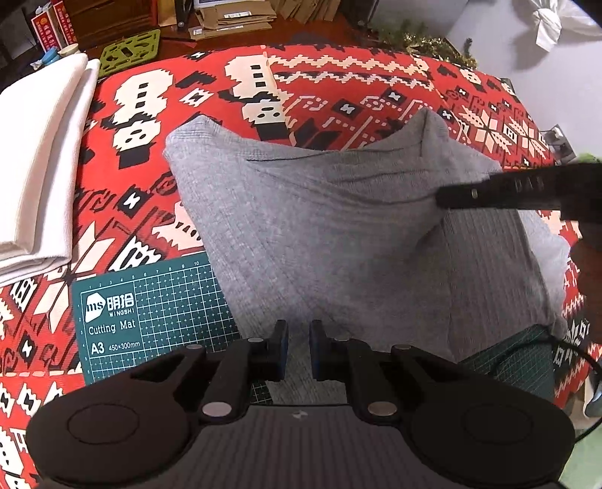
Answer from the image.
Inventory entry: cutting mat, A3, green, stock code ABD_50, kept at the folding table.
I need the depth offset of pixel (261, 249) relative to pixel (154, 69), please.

approximately -49 mm

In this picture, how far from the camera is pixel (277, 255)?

approximately 191 mm

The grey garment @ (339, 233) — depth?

approximately 205 mm

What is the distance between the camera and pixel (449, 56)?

approximately 1023 mm

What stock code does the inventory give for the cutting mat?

The cutting mat's stock code is ABD_50.

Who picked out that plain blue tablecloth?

The tablecloth isn't plain blue; it's red with black and white patterns.

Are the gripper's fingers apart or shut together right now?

Open, with a gap between them

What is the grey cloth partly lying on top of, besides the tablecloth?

The grey cloth is lying partly on a green cutting mat.

